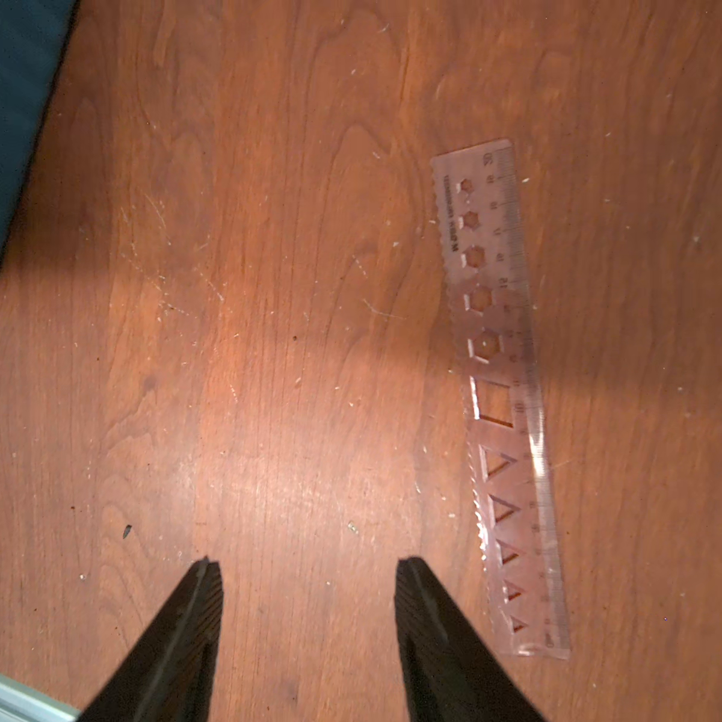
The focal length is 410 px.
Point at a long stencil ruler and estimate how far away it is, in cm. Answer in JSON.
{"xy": [476, 184], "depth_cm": 16.9}
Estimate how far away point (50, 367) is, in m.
0.236
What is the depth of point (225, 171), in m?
0.197
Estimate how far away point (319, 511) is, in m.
0.201
